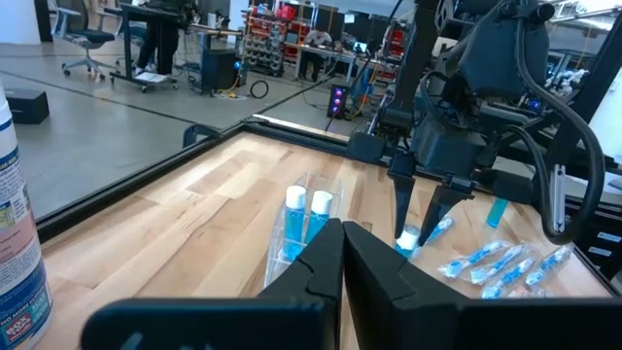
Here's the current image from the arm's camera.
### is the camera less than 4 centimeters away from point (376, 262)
No.

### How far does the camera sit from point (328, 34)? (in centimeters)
Around 393.1 centimeters.

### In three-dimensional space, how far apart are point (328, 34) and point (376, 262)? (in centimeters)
Around 426.5 centimeters.

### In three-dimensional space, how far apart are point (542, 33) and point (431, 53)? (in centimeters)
Around 11.2 centimeters.

